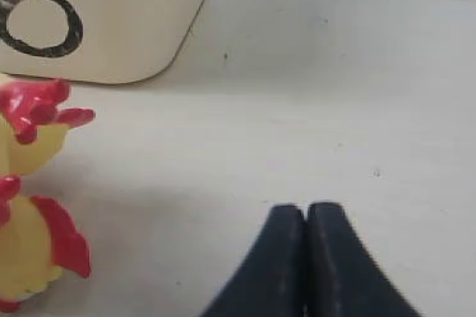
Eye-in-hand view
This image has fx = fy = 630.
The horizontal offset in the image from the tool tip to the small rubber chicken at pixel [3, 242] is 13.8 cm left.
